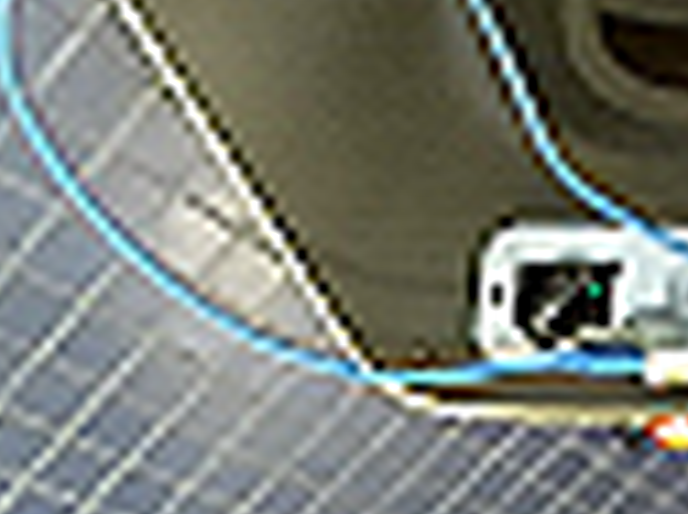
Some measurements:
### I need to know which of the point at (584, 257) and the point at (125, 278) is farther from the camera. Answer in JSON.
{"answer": "point at (125, 278)"}

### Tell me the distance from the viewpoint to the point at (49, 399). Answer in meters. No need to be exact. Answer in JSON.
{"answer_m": 0.73}

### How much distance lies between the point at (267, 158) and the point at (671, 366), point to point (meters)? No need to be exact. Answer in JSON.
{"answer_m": 0.16}

